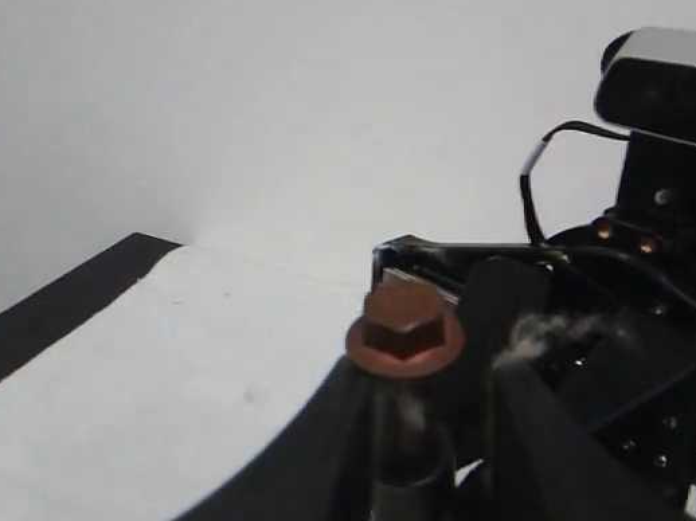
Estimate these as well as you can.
- Measure the width of the copper-coloured hex-head bolt at pixel column 407, row 336 from the image. [cm]
- roughly 1.9 centimetres
- What's the depth of the copper-coloured hex-head bolt at pixel column 407, row 336 in this frame, in cm?
- roughly 10.4 centimetres
